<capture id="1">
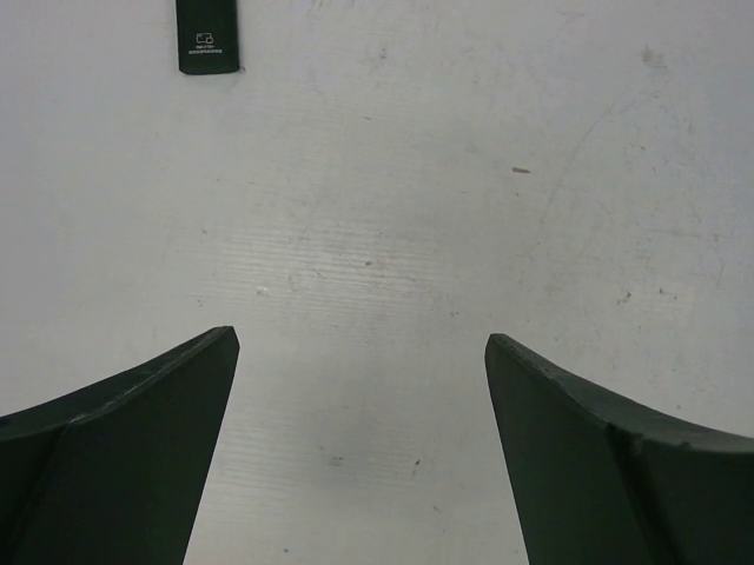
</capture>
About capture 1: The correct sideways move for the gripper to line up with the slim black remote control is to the left.
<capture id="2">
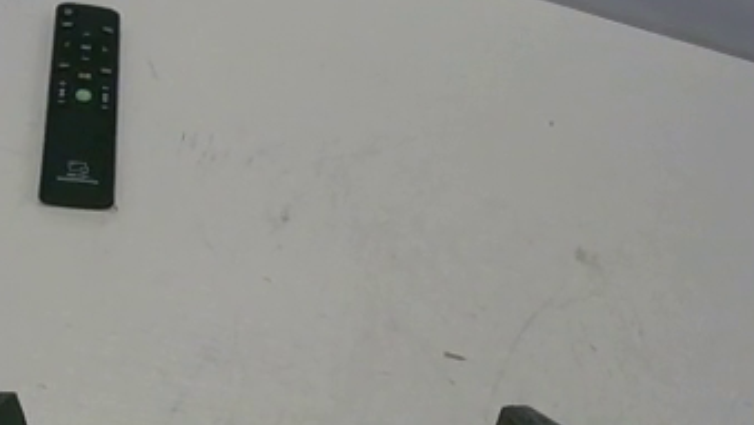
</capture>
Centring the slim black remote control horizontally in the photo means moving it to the right.
